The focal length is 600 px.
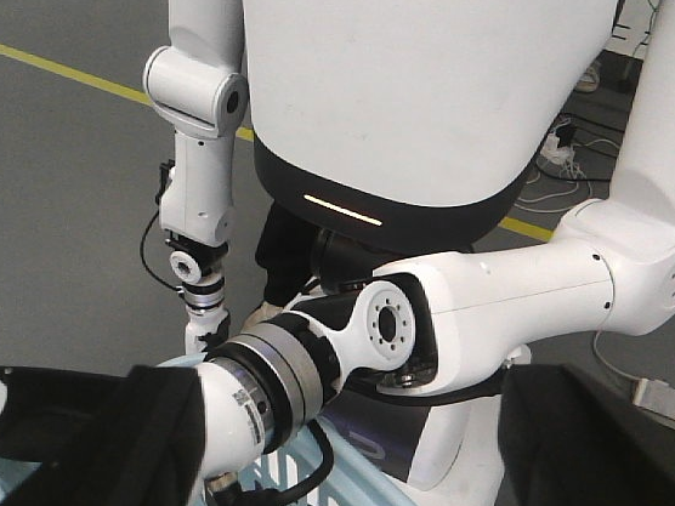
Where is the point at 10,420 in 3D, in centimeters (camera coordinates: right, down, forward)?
(-15.8, 8.1, 29.7)

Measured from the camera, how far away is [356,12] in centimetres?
40.8

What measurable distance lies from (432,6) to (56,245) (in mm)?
1526

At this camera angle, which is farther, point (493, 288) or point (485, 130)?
point (485, 130)

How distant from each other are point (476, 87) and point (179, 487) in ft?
1.21

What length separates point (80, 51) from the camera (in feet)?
8.22

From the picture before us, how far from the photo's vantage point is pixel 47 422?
0.29 m

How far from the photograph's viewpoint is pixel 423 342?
0.36 meters

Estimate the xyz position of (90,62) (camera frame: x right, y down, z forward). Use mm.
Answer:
(-986, -763, 2436)

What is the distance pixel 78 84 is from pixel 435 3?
7.395 ft

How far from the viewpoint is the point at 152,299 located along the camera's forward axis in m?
1.53

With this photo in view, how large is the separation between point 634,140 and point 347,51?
0.23 m

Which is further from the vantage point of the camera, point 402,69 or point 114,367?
point 114,367

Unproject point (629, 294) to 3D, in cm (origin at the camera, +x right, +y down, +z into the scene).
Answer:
(21.7, 3.1, 44.6)

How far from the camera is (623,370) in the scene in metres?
1.46

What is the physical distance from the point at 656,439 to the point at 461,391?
32.8 centimetres

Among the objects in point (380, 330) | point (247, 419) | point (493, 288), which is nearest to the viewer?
point (247, 419)

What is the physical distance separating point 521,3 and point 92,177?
174.3cm

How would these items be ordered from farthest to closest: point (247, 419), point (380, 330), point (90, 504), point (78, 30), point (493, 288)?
point (78, 30) > point (493, 288) > point (380, 330) > point (247, 419) > point (90, 504)

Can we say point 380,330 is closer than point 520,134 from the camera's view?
Yes

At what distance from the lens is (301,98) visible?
474 millimetres

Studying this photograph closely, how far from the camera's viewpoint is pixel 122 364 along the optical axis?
1.39 metres

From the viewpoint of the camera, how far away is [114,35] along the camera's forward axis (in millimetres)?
2635
